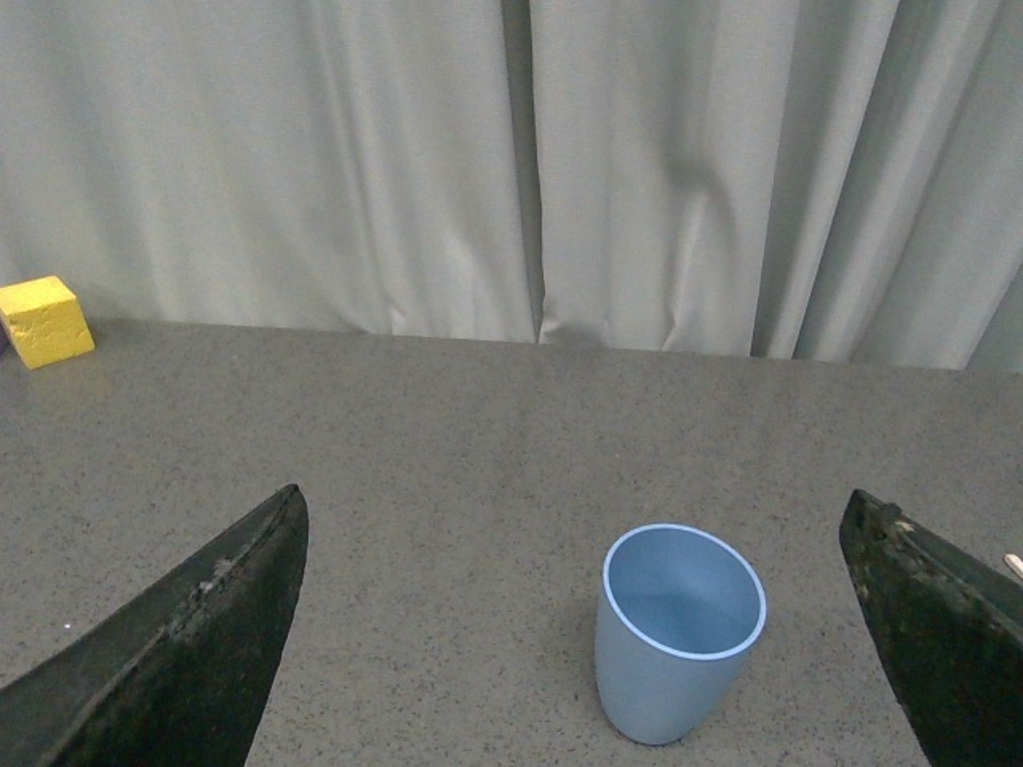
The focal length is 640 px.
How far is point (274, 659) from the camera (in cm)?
8.7
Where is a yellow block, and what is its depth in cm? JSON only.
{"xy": [45, 321], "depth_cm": 60.2}
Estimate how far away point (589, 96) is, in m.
0.551
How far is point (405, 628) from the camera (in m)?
0.392
